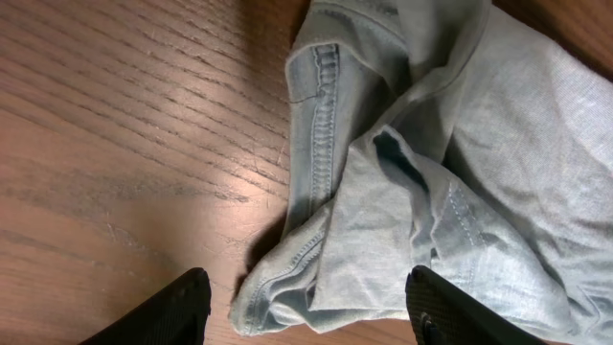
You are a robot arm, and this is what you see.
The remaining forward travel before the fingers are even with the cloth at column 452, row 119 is 54 mm.
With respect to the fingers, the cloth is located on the right.
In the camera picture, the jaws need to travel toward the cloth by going up.
